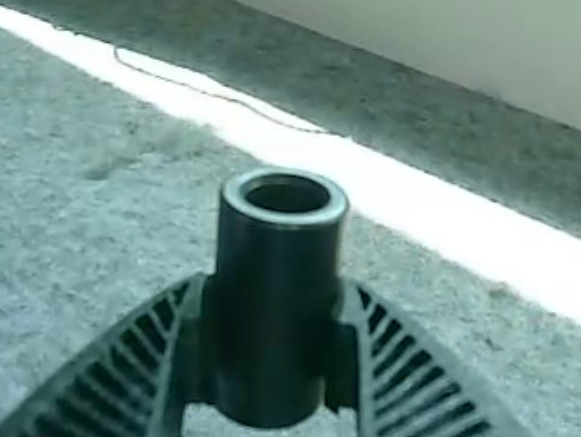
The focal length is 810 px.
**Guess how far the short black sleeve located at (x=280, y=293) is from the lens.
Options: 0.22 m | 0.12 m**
0.12 m

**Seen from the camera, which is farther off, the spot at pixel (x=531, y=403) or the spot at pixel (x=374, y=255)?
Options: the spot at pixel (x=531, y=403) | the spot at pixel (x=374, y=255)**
the spot at pixel (x=374, y=255)

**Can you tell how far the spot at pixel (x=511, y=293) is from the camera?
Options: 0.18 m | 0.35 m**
0.35 m

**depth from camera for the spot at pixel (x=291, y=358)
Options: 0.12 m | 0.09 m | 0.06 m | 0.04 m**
0.12 m

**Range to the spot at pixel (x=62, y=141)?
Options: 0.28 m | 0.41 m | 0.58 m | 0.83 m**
0.41 m

